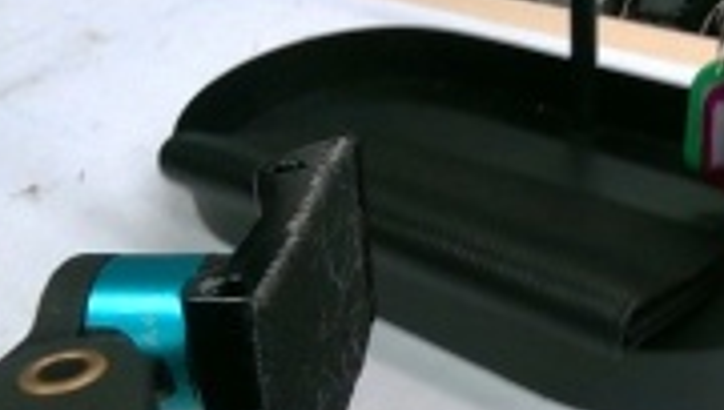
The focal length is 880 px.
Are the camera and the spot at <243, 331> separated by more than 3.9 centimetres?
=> Yes.
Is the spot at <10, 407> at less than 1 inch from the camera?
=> No.
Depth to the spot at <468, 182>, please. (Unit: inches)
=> 14
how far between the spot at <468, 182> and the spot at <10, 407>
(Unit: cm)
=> 29
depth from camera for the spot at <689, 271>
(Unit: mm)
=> 260
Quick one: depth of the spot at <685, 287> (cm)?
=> 26
